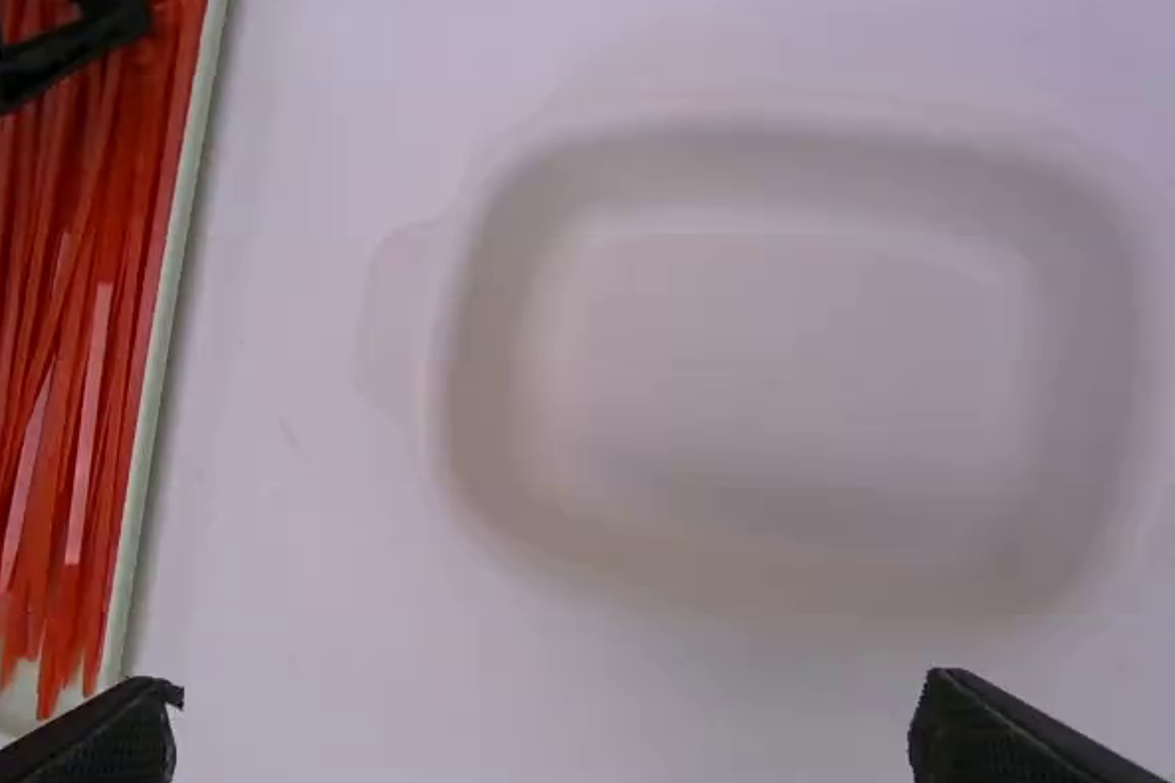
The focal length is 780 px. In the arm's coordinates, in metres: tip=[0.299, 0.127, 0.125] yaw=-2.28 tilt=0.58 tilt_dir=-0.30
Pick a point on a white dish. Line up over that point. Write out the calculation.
White dish: pixel (785, 355)
Spot straight below the gripper: (677, 578)
Offset right in the picture: about 0.035 m
Offset up in the picture: about 0.070 m
Picture right, in the arm's axes = (cos(yaw), sin(yaw)) = (cos(-2.28), sin(-2.28)) = (-0.651, -0.759)
Picture up, in the arm's axes = (-sin(yaw), cos(yaw)) = (0.759, -0.651)
Move = offset right * picture right + offset up * picture up = 0.035 * (-0.651, -0.759) + 0.070 * (0.759, -0.651) = (0.030, -0.072) m
New position = tip + move = (0.299, 0.127) + (0.030, -0.072) = (0.329, 0.055) m
Length of the move = sqrt(0.030^2 + (-0.072)^2) = 0.078 m
Lined up before the move (within 0.02 m)? 0.078 >= 0.02, so no
